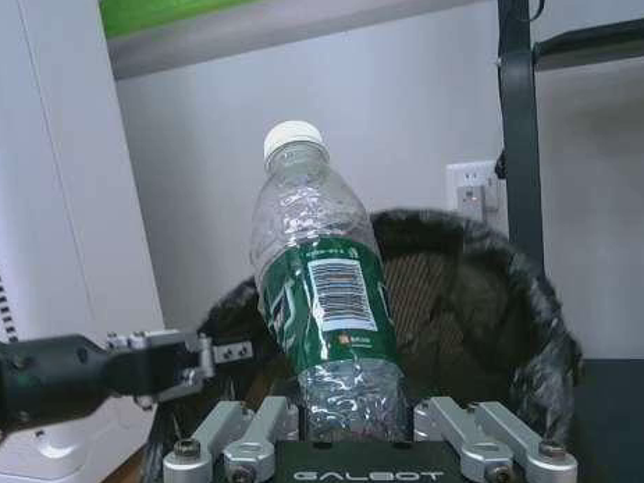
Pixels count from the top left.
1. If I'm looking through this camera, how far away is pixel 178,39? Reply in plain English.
The distance from the camera to pixel 178,39 is 110.8 cm.
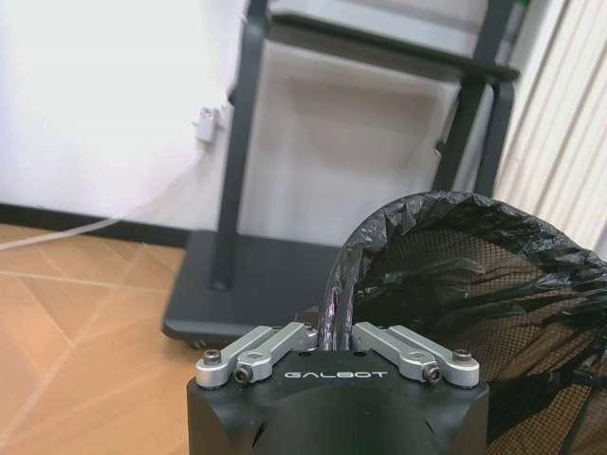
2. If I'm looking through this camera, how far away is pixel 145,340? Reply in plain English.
The distance from the camera to pixel 145,340 is 68.2 cm.
